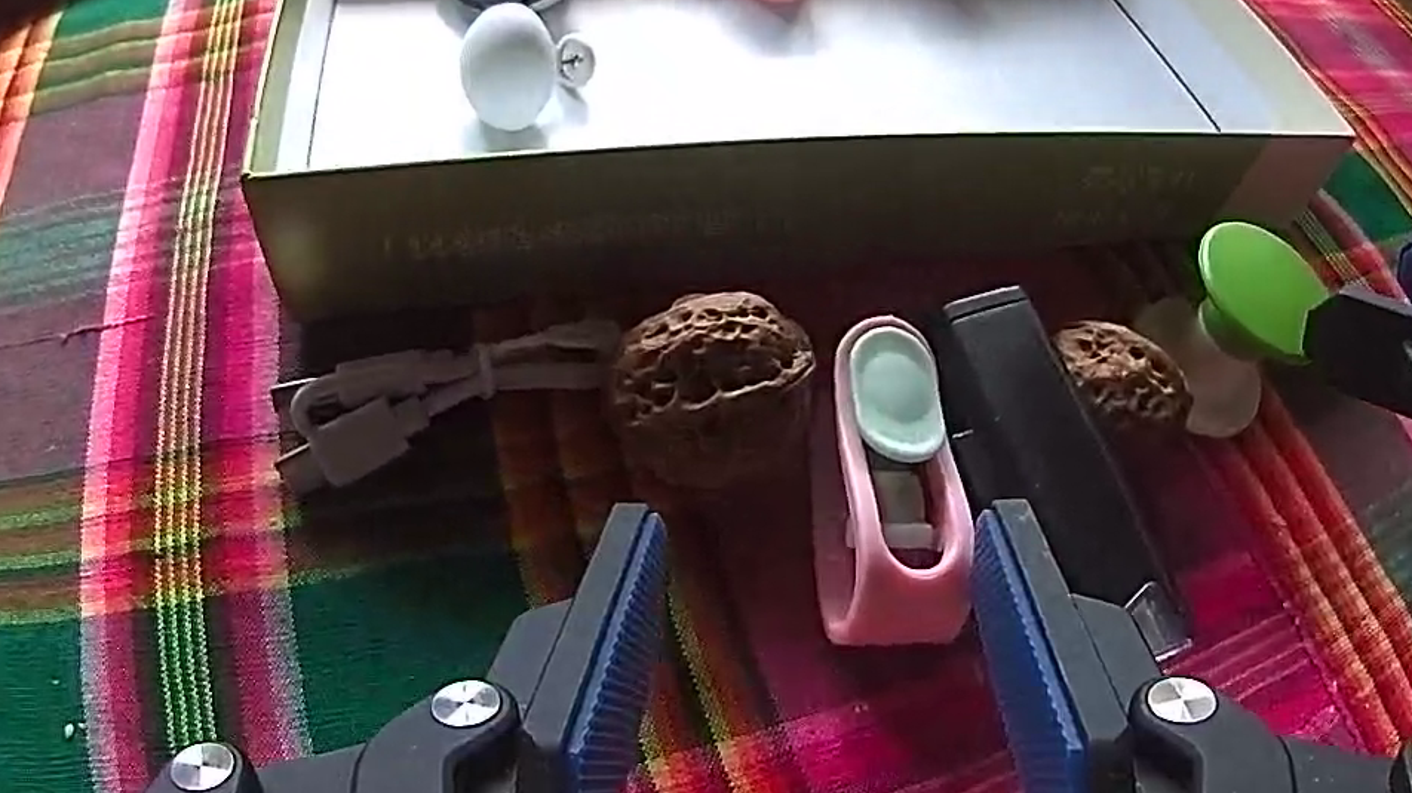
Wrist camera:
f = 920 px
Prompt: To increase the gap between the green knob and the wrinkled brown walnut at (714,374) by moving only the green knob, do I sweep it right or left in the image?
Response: Right

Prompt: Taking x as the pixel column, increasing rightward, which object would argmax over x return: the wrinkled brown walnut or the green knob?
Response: The green knob

